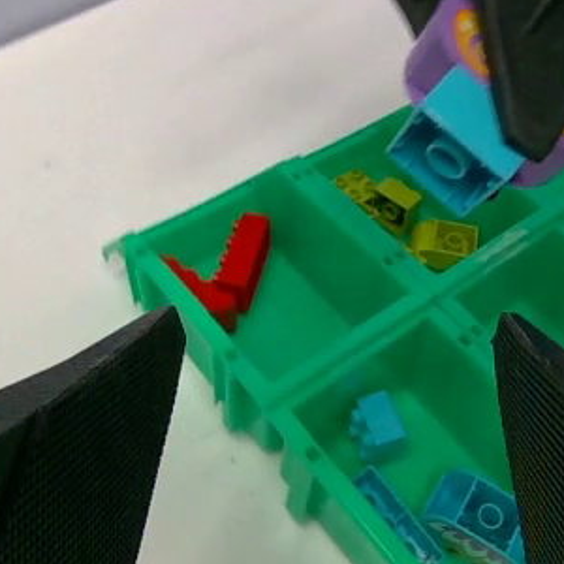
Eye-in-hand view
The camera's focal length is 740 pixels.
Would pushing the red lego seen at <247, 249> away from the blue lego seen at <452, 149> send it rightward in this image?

no

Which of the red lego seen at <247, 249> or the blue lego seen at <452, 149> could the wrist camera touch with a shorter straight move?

the blue lego

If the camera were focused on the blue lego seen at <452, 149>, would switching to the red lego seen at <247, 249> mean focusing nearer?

no

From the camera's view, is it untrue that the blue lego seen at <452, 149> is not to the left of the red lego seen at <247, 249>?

no

